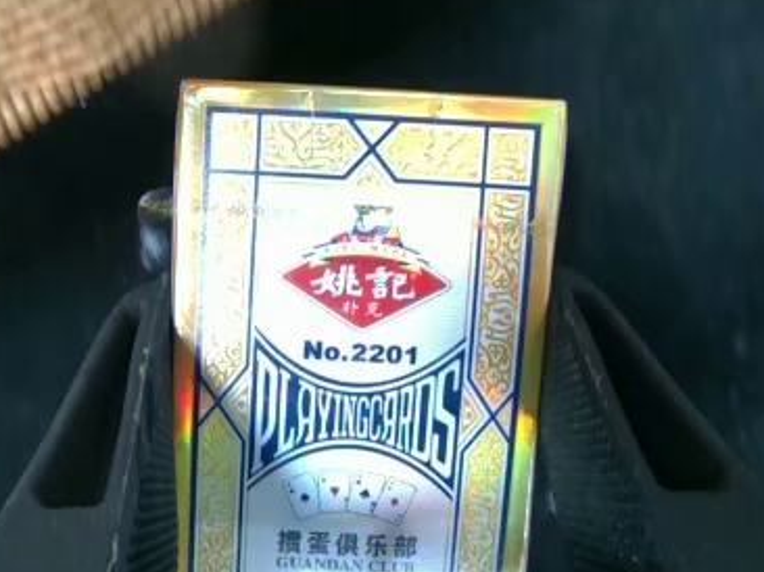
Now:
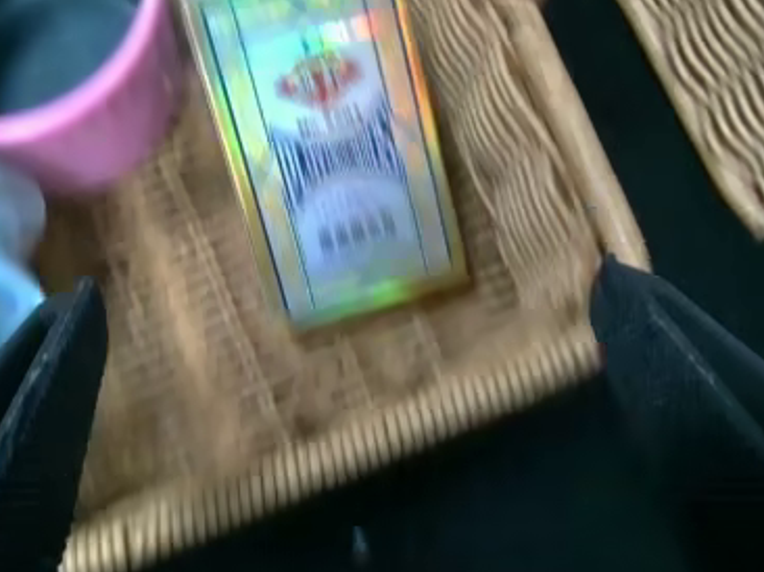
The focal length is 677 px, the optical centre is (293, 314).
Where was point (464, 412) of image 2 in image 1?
out of view
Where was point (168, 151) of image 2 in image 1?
out of view
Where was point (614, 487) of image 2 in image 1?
[579, 39]
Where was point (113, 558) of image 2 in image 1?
out of view
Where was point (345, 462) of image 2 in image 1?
out of view
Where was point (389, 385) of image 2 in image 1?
out of view
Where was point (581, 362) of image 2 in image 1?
out of view
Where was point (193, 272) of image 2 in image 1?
out of view
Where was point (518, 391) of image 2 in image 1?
out of view
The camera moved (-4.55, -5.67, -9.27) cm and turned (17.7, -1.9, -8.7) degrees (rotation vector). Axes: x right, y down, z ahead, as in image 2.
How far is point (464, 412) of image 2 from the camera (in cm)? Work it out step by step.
In image 1: out of view, so can't triangulate
Depth ≈ 15.4 cm
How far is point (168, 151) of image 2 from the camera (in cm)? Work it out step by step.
In image 1: out of view, so can't triangulate
Depth ≈ 22.7 cm
